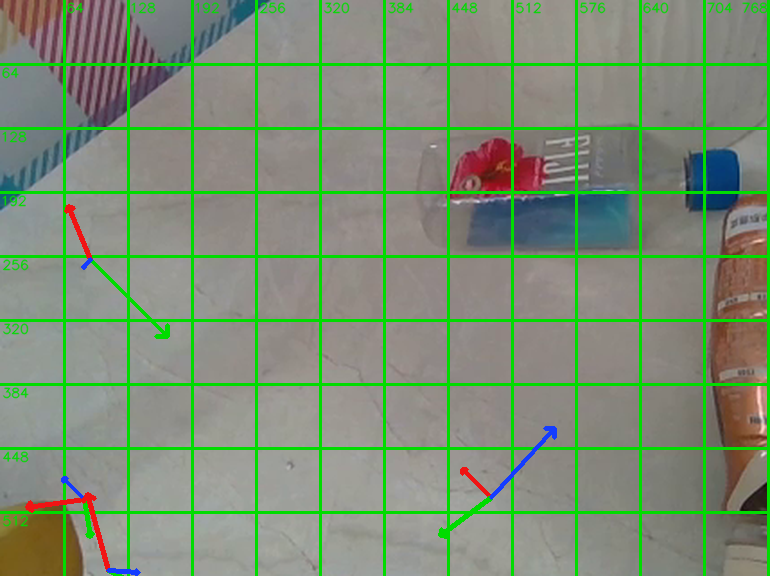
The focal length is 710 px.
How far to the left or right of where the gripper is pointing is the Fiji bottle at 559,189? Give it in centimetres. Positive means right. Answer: 6.8
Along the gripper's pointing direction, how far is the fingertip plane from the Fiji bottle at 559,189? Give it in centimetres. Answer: 26.2
